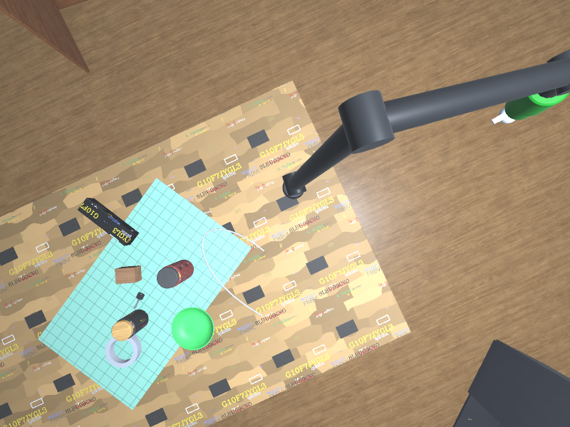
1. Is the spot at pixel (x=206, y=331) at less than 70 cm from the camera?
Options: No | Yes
No
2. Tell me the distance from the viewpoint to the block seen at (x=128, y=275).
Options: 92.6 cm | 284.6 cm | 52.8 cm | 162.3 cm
92.6 cm
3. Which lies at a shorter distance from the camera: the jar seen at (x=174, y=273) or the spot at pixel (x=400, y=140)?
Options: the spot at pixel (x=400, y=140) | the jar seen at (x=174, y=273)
the jar seen at (x=174, y=273)
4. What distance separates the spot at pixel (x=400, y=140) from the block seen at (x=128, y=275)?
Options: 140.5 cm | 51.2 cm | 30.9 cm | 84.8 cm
140.5 cm
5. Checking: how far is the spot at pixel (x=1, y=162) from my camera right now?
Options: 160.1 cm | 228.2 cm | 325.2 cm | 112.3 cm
160.1 cm
